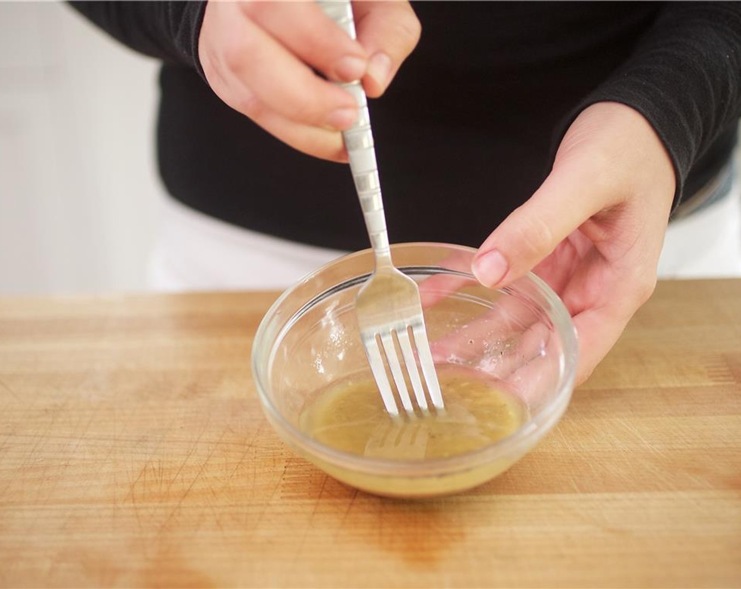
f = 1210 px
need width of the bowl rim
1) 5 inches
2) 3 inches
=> 1
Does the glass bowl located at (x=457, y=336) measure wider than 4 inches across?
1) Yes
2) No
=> 1
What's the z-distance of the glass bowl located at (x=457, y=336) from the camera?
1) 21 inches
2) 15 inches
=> 1
